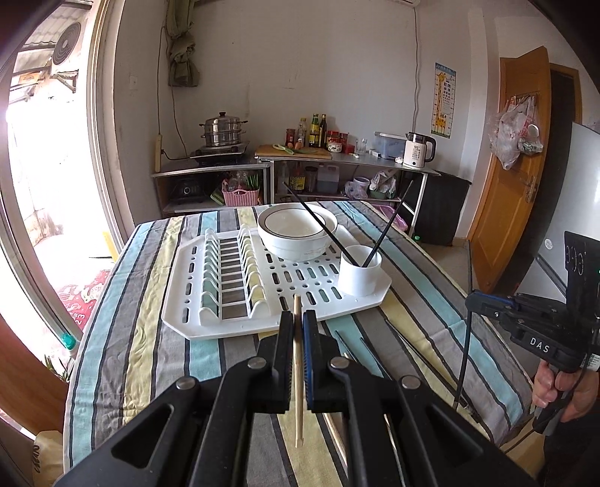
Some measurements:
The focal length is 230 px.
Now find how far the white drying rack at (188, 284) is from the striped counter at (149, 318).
0.10 metres
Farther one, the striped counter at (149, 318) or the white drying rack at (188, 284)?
The white drying rack
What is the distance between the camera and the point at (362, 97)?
1.36 metres
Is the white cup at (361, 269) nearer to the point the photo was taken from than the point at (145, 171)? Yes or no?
Yes
